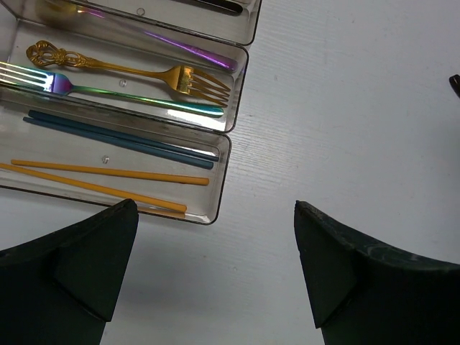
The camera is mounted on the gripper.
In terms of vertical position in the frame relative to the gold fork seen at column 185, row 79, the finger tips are further down.
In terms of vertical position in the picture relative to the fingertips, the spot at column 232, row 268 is further down.
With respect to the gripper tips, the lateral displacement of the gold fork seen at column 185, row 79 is 34 millimetres to the left.
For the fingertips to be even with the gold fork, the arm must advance 167 millimetres.
